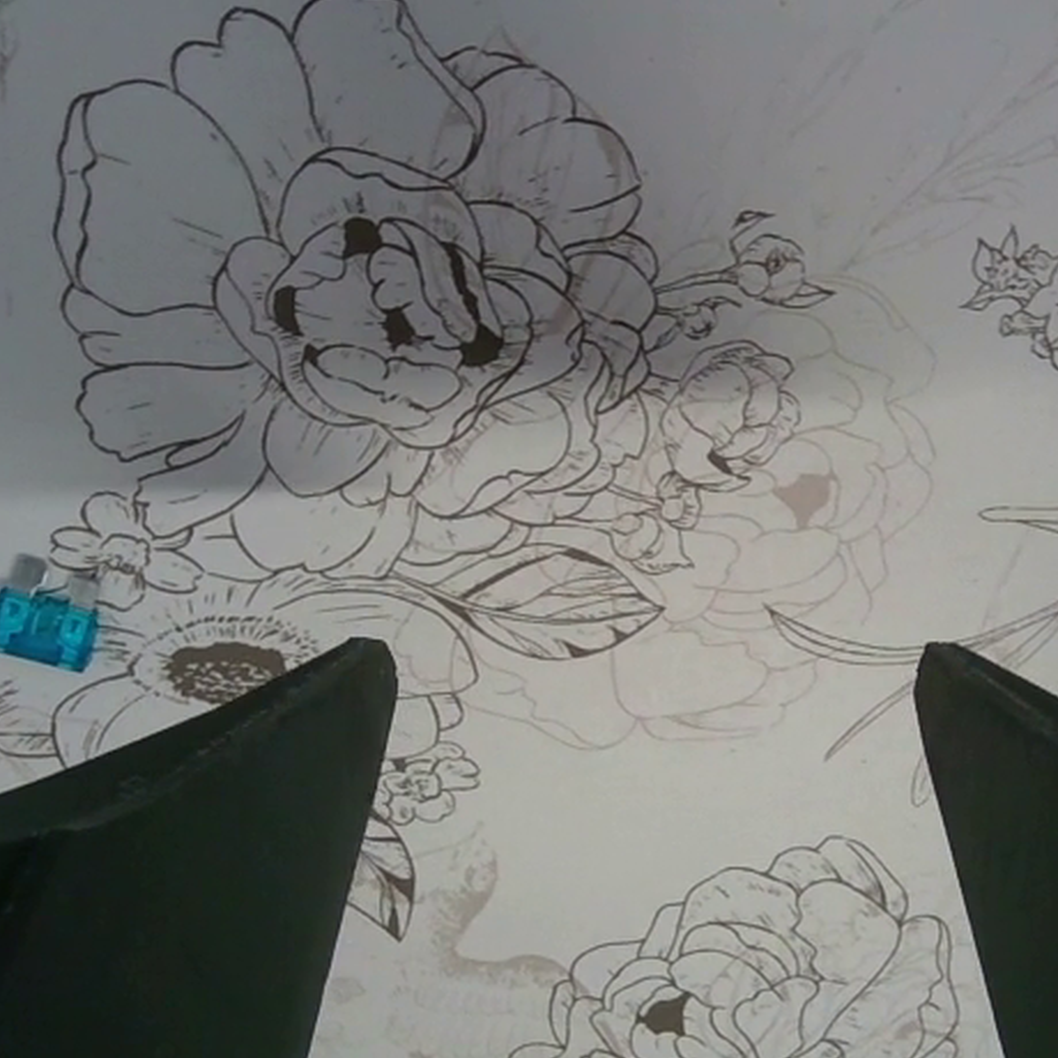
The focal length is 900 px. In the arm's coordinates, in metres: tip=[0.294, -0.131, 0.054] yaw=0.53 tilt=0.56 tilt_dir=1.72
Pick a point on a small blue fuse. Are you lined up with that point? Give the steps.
Small blue fuse: at (31, 622)
Where the gripper would land: (582, 553)
Error right in the picture ~ -0.108 m
Error up in the picture ~ -0.004 m
Picture right, in the arm's axes = (cos(yaw), sin(yaw)) = (cos(0.53), sin(0.53)) = (0.863, 0.506)
Picture up, in the arm's axes = (-sin(yaw), cos(yaw)) = (-0.506, 0.863)
Move = error right * picture right + error up * picture up = -0.108 * (0.863, 0.506) + (-0.004) * (-0.506, 0.863) = (-0.091, -0.058) m
Target = tip + move = (0.294, -0.131) + (-0.091, -0.058) = (0.203, -0.189) m
Distance to move = sqrt((-0.091)**2 + (-0.058)**2) = 0.108 m
Lined up (within 0.02 m)? 0.108 >= 0.02, so no
